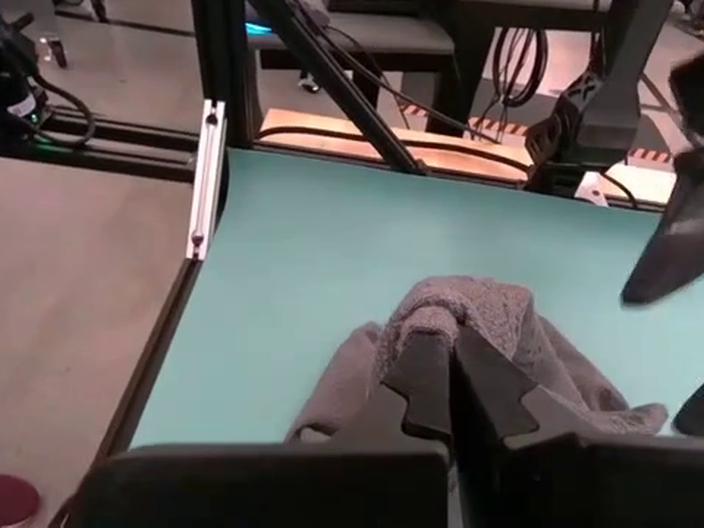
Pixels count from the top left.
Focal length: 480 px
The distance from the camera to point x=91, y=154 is 53 cm.
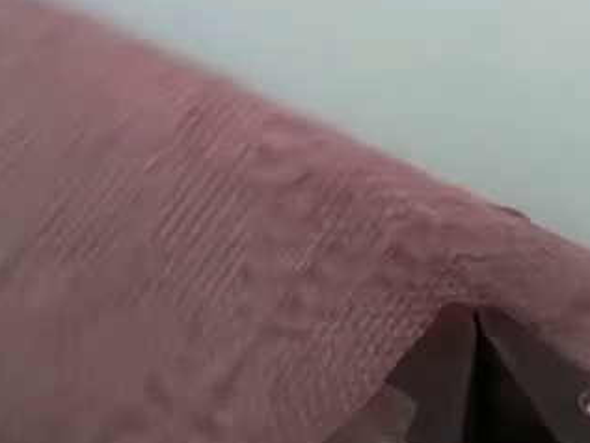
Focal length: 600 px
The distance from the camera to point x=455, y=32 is 13 cm.
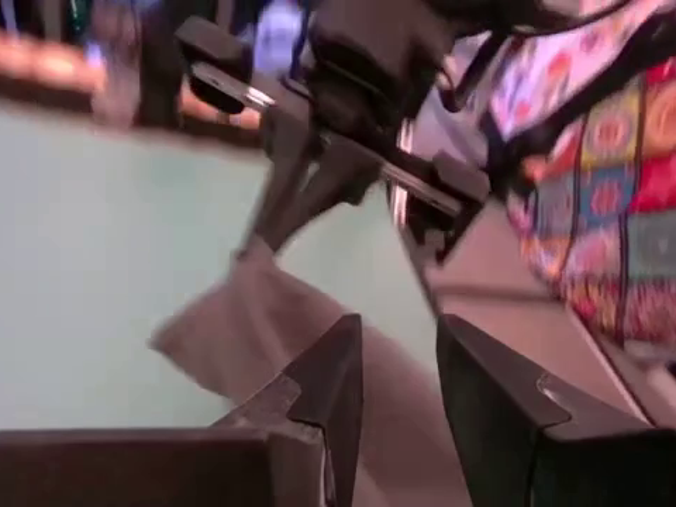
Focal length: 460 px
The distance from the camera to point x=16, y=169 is 51 cm.
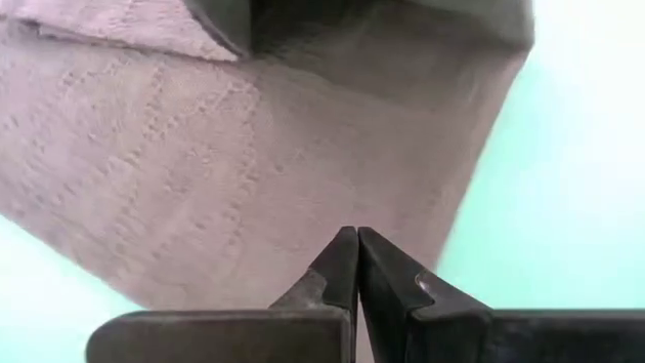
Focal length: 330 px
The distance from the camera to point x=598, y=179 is 18 cm.
